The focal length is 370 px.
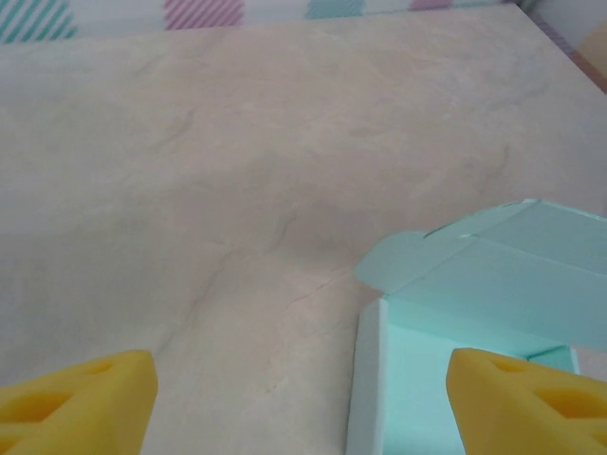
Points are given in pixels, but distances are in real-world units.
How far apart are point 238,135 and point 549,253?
26.8 centimetres

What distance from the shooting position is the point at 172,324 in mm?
257

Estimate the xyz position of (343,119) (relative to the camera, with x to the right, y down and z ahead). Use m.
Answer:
(0.048, -0.114, 0.389)

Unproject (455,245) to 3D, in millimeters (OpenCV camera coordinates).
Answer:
(76, 8, 178)

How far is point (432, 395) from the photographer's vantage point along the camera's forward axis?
10.68 inches

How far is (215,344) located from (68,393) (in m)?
0.20

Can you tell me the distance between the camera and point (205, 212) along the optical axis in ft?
1.00

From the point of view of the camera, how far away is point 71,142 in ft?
1.01

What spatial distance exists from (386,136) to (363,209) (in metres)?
0.10

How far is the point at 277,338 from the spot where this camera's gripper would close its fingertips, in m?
0.18

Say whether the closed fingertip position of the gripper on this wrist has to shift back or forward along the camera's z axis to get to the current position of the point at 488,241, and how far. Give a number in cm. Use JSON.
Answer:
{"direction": "forward", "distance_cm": 7.6}

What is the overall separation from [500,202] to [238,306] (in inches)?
11.33

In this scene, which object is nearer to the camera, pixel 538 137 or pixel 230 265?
pixel 230 265

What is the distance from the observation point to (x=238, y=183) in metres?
0.32

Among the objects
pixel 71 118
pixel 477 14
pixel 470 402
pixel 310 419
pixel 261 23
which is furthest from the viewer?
pixel 477 14

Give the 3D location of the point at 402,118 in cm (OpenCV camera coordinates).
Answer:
(11.5, -12.2, 41.0)

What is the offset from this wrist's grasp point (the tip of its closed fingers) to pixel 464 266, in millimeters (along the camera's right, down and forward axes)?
(87, -15, 102)

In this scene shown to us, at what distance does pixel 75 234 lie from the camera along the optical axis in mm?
272

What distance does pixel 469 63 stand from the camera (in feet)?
1.61

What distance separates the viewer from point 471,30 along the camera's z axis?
0.53 m

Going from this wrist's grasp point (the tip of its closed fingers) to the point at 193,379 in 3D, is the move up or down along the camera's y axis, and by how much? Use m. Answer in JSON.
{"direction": "down", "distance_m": 0.064}

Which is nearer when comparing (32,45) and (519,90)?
(32,45)

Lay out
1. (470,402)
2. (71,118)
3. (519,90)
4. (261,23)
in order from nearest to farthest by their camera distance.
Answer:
(470,402) < (71,118) < (261,23) < (519,90)

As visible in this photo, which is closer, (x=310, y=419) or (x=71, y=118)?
(x=310, y=419)

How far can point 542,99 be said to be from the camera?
49.1cm

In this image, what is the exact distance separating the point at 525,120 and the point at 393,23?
8.45 inches

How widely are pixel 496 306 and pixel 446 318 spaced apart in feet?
0.13
